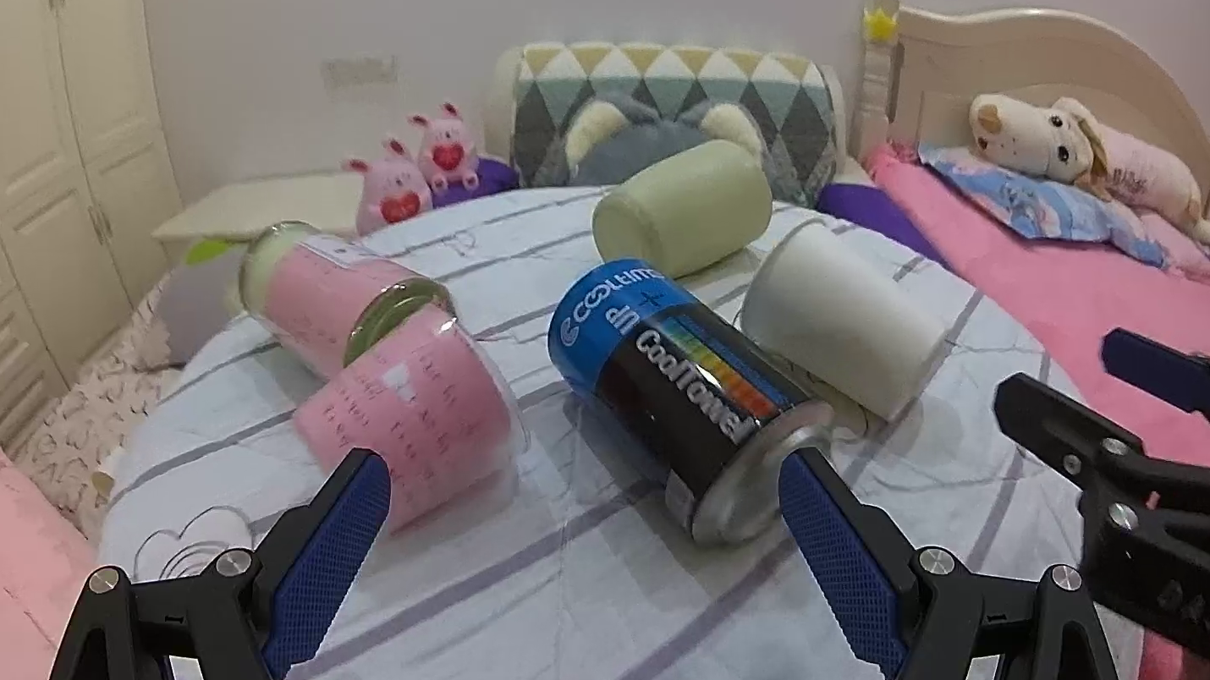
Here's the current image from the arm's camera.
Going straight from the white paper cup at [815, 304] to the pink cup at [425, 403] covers 16.4 cm.
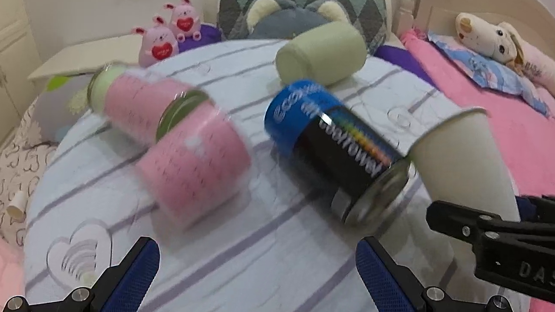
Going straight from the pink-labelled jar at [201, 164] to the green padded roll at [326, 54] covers 20.6 cm.
